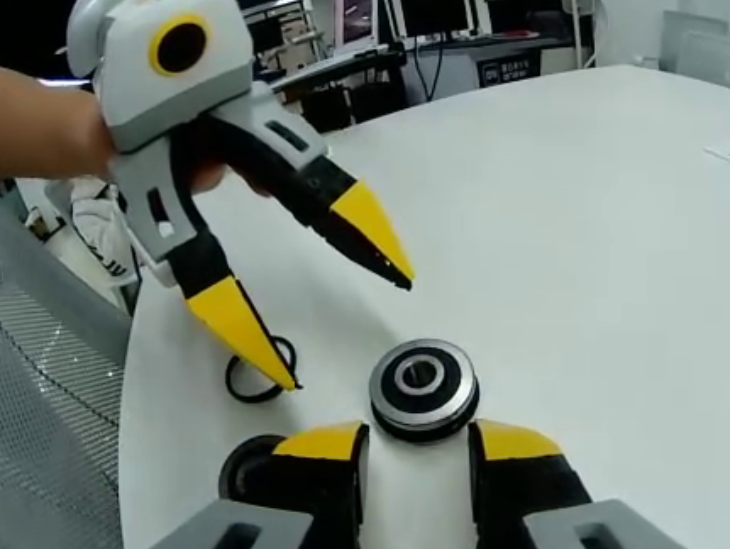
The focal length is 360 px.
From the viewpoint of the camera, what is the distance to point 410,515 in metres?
0.10

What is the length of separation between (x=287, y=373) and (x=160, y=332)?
0.17 m

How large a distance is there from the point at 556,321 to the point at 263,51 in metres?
3.67

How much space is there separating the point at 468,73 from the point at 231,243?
1.94 meters

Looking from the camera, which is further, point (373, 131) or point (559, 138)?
point (373, 131)

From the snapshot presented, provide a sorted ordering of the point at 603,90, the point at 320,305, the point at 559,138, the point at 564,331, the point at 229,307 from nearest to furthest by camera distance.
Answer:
1. the point at 229,307
2. the point at 564,331
3. the point at 320,305
4. the point at 559,138
5. the point at 603,90

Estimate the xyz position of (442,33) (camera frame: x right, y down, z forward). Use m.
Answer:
(0.526, -1.761, 2.143)

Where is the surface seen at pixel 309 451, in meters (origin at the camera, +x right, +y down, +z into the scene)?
(-0.016, 0.048, 0.089)

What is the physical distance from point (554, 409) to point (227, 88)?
0.20 meters

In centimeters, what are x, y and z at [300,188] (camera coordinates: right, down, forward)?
(-2.8, -3.6, 15.0)

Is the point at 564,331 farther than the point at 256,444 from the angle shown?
Yes

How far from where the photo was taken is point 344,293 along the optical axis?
21.5 centimetres

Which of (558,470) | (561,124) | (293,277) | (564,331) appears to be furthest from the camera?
(561,124)

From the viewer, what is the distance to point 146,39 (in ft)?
0.32

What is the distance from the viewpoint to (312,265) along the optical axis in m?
0.25

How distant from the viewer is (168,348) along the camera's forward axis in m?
0.22

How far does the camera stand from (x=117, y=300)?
813 mm

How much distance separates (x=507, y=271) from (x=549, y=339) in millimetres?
55

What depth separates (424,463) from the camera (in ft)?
0.40

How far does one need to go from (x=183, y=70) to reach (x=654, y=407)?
0.23 m

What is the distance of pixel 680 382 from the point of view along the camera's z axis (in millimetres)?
102

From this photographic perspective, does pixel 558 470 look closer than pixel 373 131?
Yes

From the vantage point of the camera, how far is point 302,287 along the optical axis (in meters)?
0.23
